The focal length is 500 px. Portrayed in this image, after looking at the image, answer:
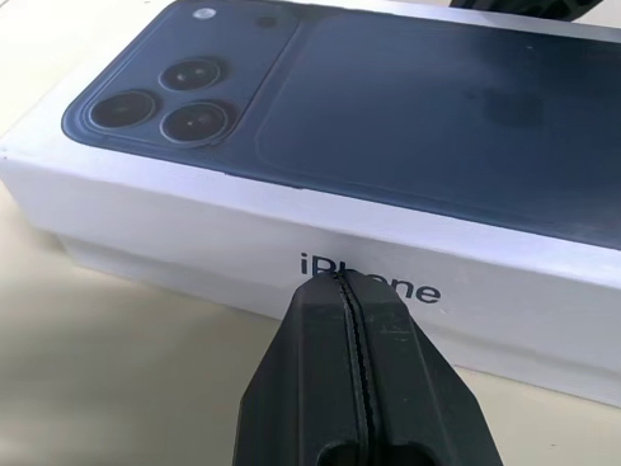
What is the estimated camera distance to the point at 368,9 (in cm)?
14.2

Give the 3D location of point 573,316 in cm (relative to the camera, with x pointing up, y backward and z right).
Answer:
(-1.5, -9.1, 4.7)

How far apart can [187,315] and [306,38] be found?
0.079 m

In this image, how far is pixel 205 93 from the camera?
0.117m

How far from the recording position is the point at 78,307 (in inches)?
5.06

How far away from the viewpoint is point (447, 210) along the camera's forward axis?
0.092 m

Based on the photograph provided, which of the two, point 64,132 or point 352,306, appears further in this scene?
point 64,132

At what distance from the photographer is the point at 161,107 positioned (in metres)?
0.113

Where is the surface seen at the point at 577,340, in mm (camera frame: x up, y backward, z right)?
(-21, -96, 51)

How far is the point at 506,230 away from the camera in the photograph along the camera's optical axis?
8.9 centimetres

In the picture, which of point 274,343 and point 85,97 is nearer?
point 274,343

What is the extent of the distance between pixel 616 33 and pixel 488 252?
0.292ft

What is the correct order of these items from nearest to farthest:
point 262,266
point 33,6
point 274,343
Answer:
point 274,343, point 262,266, point 33,6

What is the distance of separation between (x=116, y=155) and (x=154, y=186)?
0.013 metres

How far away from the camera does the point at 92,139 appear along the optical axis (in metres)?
0.106

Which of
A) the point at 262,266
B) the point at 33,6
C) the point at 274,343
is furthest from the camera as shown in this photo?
the point at 33,6

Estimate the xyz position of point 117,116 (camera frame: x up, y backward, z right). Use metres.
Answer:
(0.026, -0.112, -0.044)

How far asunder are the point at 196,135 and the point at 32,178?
3.7 cm

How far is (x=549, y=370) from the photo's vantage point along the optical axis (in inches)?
4.21

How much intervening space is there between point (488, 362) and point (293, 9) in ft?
0.351

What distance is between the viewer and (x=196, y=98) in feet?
0.379

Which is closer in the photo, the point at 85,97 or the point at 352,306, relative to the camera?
the point at 352,306

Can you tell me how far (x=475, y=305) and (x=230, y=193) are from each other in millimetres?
51
